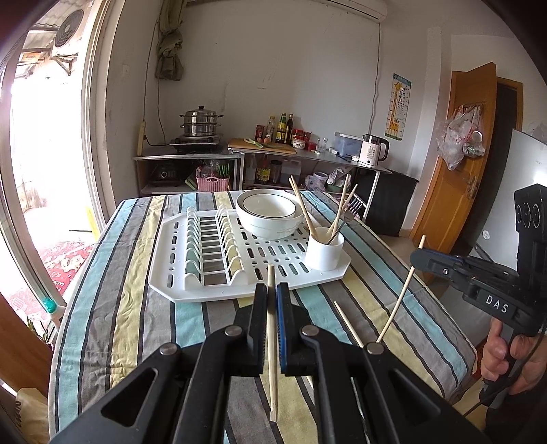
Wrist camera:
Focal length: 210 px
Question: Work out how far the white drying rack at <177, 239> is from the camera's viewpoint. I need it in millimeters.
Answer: approx. 428 millimeters

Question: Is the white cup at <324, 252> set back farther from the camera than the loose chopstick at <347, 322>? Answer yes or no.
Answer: yes

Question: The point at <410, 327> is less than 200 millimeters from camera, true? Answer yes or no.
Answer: no

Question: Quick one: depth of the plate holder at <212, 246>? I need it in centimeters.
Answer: approx. 42.8 centimeters

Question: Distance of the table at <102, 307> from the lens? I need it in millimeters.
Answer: approx. 254 millimeters

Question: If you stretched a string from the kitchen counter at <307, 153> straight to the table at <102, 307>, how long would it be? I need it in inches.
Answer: approx. 56.1 inches

